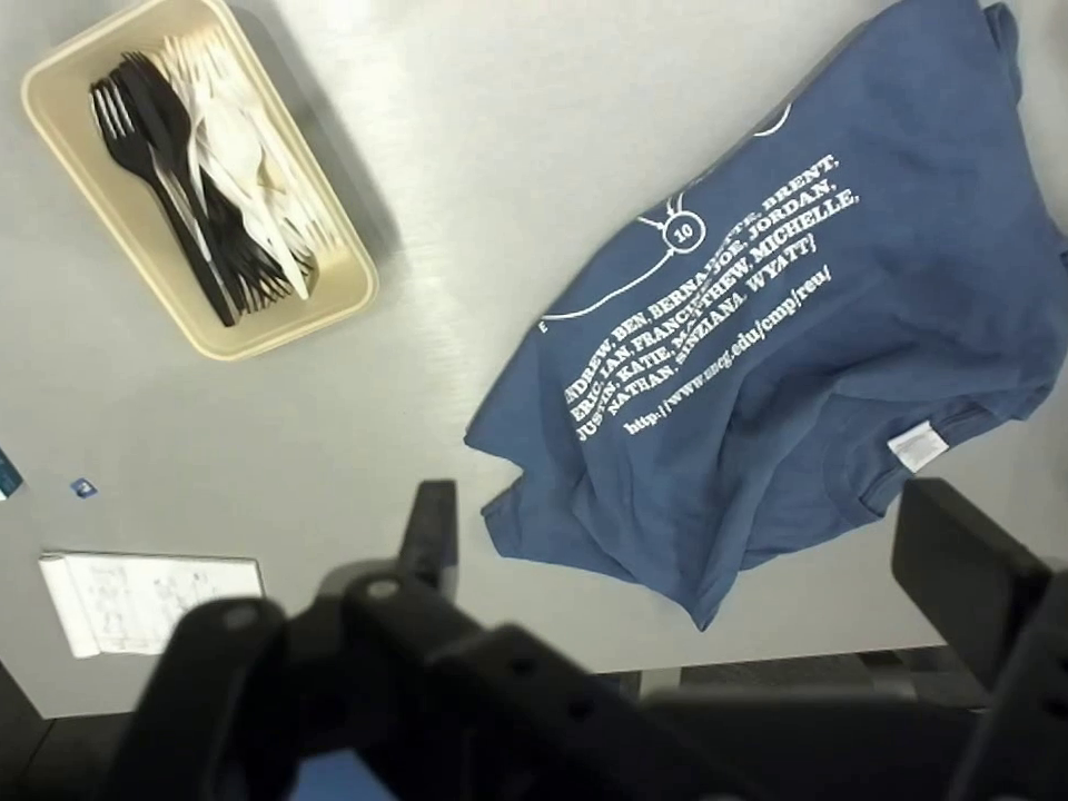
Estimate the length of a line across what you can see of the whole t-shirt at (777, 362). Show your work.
Actual size ≈ 47.6 cm
Endpoints: (543, 562), (1026, 150)
Size in pixels = √((1026 − 543)² + (562 − 150)²) = 635 px
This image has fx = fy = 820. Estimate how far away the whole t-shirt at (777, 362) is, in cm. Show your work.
Depth = focal length × actual size / size in pixels = 820 × 47.6 / 635 = 61.5 cm
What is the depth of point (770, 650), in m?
0.786
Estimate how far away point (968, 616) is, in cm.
13.3
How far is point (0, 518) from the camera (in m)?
0.753
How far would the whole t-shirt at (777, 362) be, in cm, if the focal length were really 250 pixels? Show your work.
Depth = focal length × actual size / size in pixels = 250 × 47.6 / 635 = 18.7 cm
